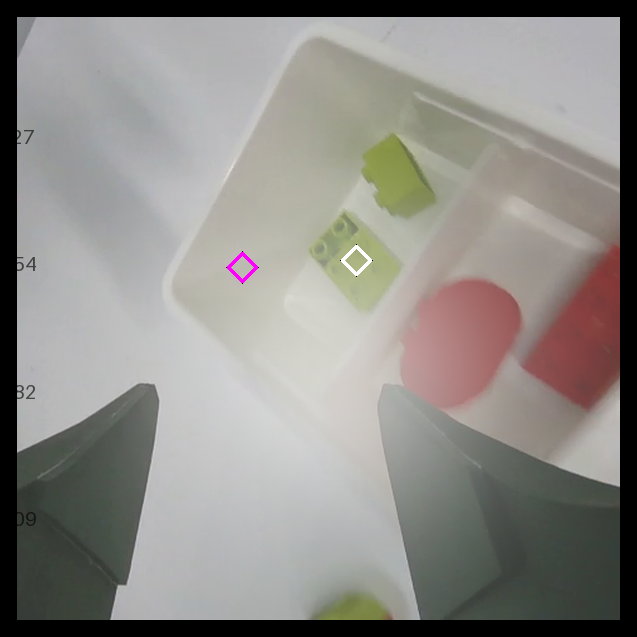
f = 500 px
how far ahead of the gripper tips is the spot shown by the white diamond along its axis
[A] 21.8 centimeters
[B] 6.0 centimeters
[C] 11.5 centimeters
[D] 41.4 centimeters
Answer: [C]
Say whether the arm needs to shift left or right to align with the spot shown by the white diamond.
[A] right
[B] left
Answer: [A]
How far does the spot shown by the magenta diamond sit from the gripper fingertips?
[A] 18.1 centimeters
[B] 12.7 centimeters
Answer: [B]
